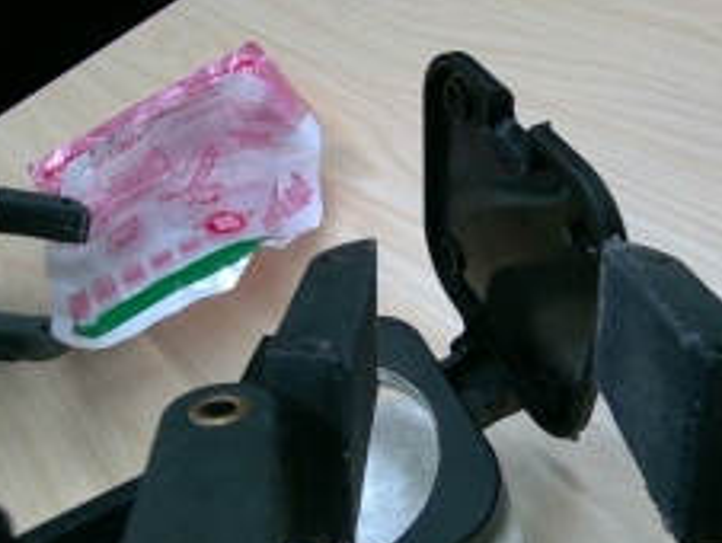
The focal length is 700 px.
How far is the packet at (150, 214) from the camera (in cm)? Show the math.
Actual span ≈ 15.2 cm
Opposite edges: (50, 272), (314, 121)
Span in the image = √((314 − 50)² + (272 − 121)²) = 304 px
Distance from the camera = focal length × actual span ÷ span in the image = 700 × 15.2 ÷ 304 = 35.0 cm
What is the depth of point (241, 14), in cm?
51.1
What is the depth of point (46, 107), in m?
0.490
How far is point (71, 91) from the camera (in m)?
0.497
